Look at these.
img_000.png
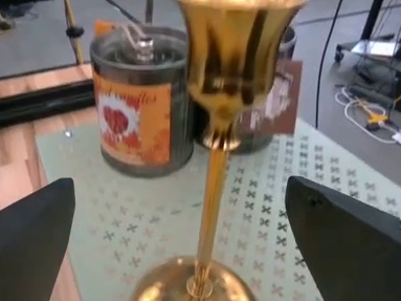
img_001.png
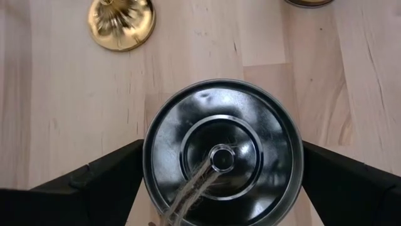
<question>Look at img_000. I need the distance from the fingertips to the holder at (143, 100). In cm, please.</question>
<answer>11.8</answer>
